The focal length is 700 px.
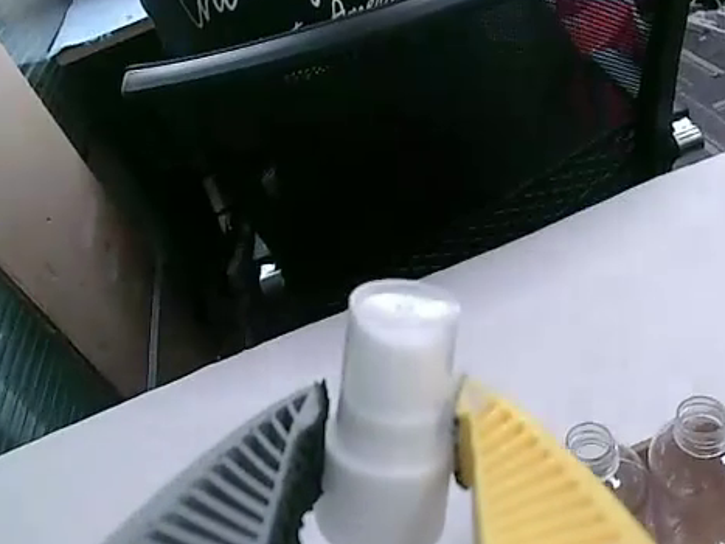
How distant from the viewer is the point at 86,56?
1.50m

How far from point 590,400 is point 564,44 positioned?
32.3 cm

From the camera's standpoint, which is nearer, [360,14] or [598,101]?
[360,14]

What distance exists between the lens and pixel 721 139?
5.156 ft

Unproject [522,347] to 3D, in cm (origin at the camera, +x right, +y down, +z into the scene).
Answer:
(10.5, 4.9, 45.7)

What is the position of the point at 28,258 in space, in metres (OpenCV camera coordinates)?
(-0.509, -0.021, 1.101)

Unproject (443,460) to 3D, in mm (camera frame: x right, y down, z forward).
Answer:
(14, 33, 122)

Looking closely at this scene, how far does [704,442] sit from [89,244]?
4.008 ft

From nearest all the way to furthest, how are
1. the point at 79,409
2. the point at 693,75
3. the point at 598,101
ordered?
1. the point at 598,101
2. the point at 79,409
3. the point at 693,75

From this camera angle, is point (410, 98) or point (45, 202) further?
point (45, 202)

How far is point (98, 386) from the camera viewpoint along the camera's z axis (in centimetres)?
120.2

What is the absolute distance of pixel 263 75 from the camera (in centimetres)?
48.4

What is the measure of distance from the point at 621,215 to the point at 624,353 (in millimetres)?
130

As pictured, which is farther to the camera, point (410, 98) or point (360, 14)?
point (410, 98)

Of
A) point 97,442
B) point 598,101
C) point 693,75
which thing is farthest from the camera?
point 693,75

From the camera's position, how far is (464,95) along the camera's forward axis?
1.947 ft

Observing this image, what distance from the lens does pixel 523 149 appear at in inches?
26.50

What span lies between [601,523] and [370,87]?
0.50 metres

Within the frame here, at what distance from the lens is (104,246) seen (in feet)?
4.47

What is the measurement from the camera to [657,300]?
1.459 feet

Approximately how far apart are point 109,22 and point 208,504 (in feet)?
5.27

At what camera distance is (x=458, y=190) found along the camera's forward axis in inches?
27.15

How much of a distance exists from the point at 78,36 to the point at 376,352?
5.241 feet
